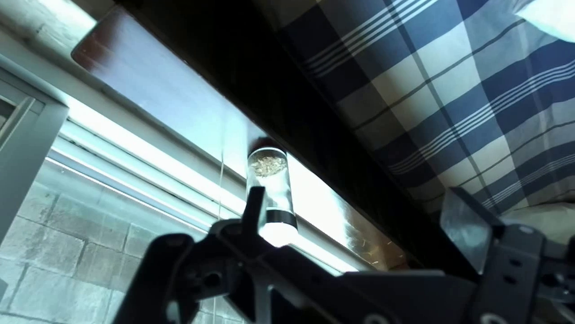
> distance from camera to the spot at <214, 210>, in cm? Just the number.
48.6
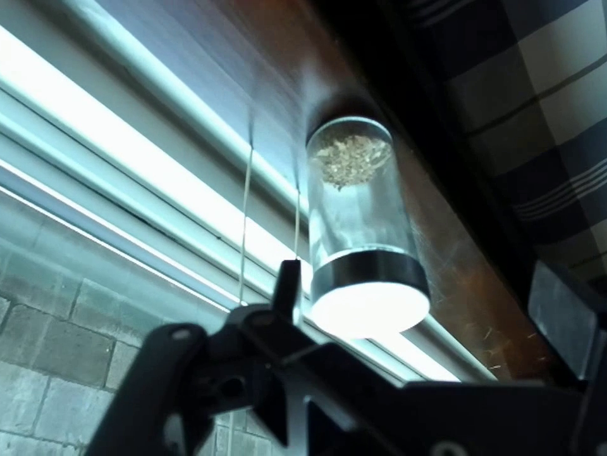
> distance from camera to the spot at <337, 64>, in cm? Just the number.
19.7
